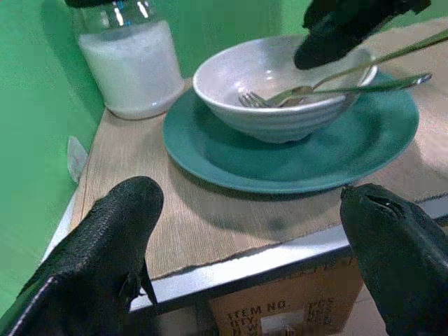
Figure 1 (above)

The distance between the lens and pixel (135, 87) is 13 inches.
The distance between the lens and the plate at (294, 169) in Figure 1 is 10 inches.
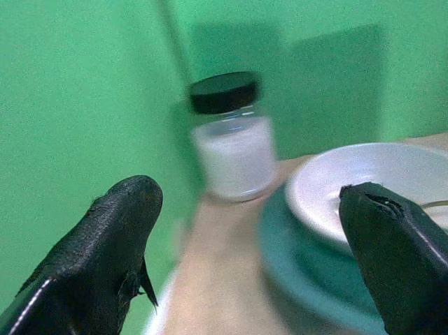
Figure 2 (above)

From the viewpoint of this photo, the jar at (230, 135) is 14 inches away.
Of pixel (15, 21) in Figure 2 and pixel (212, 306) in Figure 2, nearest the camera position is pixel (15, 21) in Figure 2.
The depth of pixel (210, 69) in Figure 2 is 17 inches.
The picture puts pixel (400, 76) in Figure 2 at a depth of 16 inches.
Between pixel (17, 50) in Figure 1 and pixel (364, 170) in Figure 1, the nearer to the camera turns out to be pixel (364, 170) in Figure 1.
